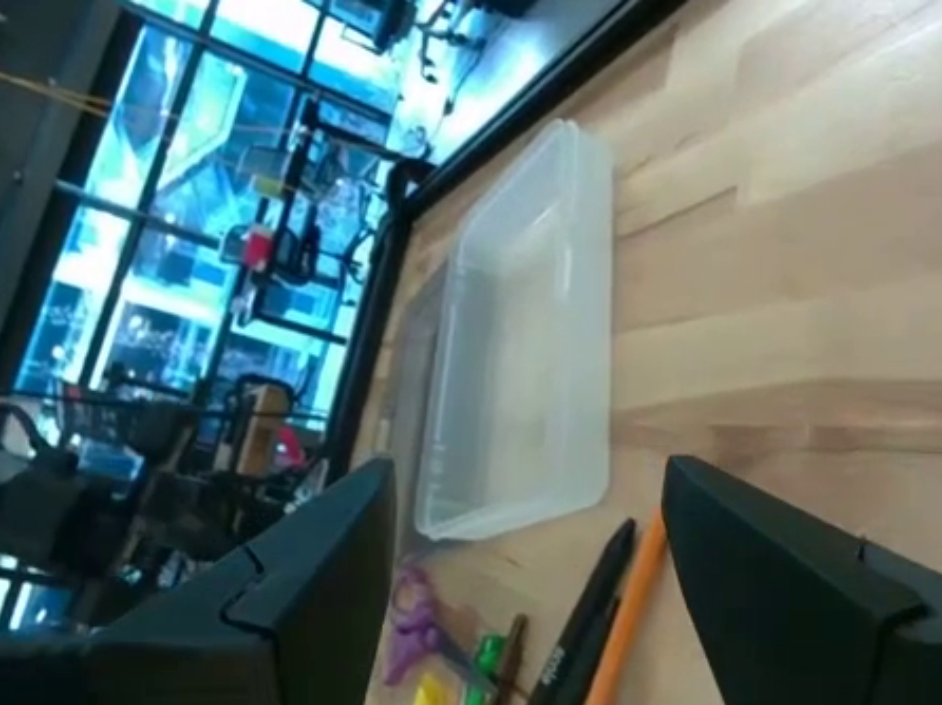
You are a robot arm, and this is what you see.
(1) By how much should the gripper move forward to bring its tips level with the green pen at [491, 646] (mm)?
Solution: About 178 mm.
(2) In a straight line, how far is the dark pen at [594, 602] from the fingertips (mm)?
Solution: About 189 mm.
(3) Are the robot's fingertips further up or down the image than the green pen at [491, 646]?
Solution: Up.
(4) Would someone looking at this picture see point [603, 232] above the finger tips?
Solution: Yes.
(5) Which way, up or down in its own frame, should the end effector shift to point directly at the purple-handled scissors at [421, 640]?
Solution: Down.
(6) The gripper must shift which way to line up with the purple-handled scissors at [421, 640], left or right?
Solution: Left.
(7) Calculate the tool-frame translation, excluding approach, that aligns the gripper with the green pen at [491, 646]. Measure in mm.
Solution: 6 mm left, 190 mm down.
